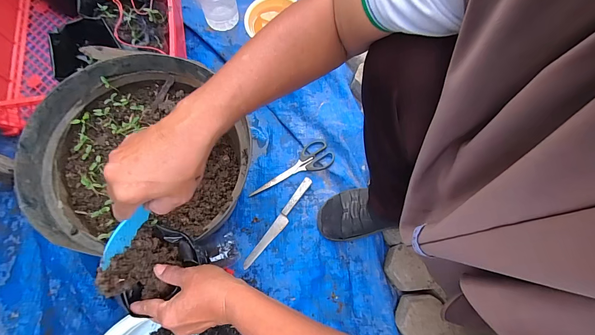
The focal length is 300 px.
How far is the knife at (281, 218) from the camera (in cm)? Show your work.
Edge pixels: (311, 180), (246, 269)
Physical size across the line of sight ≈ 22.9 cm
Apparent size = √((311 - 246)² + (269 - 180)²) = 110 px
Depth = focal length · physical size / apparent size = 300 · 22.9 / 110 = 62.5 cm
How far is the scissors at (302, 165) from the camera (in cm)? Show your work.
Edge pixels: (249, 194), (333, 163)
Physical size across the line of sight ≈ 19.9 cm
Apparent size = √((333 - 249)² + (194 - 163)²) = 90 px
Depth = focal length · physical size / apparent size = 300 · 19.9 / 90 = 66.3 cm
